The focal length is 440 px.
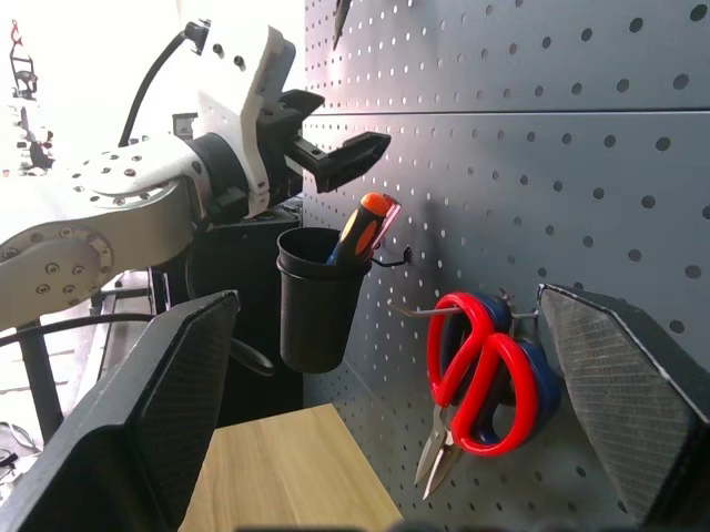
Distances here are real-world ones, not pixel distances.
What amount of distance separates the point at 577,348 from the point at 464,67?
0.807ft

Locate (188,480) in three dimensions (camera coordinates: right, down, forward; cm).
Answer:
(-2.8, 3.7, 7.5)

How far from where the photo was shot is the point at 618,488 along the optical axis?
0.251 feet

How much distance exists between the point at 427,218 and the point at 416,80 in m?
0.11

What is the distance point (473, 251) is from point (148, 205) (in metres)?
0.20

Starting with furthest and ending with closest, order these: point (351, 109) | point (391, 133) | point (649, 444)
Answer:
point (351, 109), point (391, 133), point (649, 444)

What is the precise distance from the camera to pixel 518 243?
0.25 m

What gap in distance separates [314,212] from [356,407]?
26.8 centimetres

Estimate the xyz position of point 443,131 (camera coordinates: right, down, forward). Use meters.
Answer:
(0.067, -0.096, 0.311)

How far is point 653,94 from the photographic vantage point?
178 millimetres

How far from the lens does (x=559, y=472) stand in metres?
0.23

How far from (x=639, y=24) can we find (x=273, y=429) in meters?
0.55

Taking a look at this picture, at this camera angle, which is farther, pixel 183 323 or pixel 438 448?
pixel 438 448

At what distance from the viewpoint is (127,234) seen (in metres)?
0.21

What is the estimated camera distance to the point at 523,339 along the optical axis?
23.2 centimetres

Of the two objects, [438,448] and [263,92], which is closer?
[263,92]

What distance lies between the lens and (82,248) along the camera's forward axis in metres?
0.20

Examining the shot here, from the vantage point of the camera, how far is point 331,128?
20.56 inches

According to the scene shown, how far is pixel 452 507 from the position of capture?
34.6 cm

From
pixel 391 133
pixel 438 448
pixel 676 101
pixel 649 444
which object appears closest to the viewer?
pixel 649 444

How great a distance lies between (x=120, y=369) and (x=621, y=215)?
0.20 metres

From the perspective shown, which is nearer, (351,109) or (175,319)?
(175,319)

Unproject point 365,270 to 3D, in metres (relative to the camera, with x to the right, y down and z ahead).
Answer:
(0.013, 0.004, 0.354)
